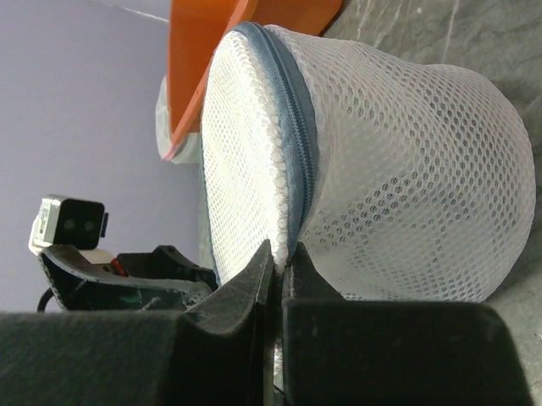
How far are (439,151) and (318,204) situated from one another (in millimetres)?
53

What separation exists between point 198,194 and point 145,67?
0.321 metres

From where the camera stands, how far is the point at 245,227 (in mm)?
183

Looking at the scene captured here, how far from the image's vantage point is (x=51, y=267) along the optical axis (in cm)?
24.8

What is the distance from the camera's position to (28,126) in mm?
762

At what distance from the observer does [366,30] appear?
1.047 feet

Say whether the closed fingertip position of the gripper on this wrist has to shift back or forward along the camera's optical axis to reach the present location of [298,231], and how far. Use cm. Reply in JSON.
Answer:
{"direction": "back", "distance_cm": 3.4}

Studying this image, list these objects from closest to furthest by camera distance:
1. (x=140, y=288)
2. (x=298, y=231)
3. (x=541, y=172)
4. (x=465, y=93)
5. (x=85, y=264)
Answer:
(x=298, y=231)
(x=465, y=93)
(x=541, y=172)
(x=140, y=288)
(x=85, y=264)

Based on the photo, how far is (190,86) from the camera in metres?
0.611

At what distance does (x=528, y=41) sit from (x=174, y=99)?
511 millimetres

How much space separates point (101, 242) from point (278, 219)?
76.5cm

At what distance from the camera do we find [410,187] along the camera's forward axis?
13.3cm

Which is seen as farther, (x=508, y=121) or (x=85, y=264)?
(x=85, y=264)

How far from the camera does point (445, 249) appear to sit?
0.484 feet

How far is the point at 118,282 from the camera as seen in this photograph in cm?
24.0

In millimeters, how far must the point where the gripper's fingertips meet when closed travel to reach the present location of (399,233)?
45

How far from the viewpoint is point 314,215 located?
5.04 inches

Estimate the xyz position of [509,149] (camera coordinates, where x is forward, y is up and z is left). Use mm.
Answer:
(149, 23, -102)

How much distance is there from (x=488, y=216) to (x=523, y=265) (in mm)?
68

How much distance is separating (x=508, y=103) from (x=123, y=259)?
0.295 m

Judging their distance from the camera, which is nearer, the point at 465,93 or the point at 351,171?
the point at 351,171

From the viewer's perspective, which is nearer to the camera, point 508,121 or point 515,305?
point 508,121

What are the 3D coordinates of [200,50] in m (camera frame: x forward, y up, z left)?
(0.629, 0.258, 0.118)

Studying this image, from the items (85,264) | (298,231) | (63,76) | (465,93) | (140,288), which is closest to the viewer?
(298,231)

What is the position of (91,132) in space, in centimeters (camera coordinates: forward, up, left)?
(80.7, 15.0, 38.0)

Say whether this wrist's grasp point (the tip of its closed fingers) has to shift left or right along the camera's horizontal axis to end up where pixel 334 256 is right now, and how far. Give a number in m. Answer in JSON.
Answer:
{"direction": "right", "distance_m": 0.018}

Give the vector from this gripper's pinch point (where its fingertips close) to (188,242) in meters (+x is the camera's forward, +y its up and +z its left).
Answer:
(0.710, -0.072, 0.193)
